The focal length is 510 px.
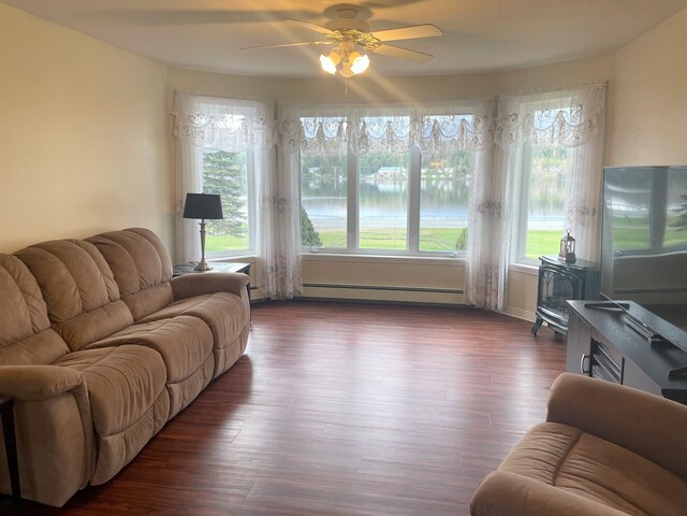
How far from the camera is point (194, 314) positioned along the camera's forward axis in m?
3.45

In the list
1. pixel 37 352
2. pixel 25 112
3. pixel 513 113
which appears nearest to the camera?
pixel 37 352

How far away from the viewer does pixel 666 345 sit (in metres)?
2.45

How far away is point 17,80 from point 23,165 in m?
0.53

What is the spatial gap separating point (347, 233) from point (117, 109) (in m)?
2.71

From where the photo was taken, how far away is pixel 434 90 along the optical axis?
5.36 m

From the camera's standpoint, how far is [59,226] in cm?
365

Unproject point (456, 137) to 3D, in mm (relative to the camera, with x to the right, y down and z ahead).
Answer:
(1185, -1264, 5332)

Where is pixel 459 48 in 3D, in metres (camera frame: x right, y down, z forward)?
(0.96, -1.72, 4.19)

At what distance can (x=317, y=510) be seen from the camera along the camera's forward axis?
2.25 meters

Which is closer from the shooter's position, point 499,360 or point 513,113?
point 499,360

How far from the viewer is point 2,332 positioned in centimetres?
254

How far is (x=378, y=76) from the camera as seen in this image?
538cm

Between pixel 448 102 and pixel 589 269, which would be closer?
pixel 589 269

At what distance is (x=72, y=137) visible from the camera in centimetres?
375

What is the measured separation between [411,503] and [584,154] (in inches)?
140

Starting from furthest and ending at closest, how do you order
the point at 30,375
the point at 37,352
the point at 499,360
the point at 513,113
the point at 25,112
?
the point at 513,113
the point at 499,360
the point at 25,112
the point at 37,352
the point at 30,375

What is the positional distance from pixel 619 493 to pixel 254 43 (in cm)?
383

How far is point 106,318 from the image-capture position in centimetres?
322

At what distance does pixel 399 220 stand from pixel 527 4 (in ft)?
9.66

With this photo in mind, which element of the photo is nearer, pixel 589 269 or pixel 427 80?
pixel 589 269

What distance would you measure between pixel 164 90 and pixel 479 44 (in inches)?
117

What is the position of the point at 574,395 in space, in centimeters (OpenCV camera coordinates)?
(91, 54, 201)
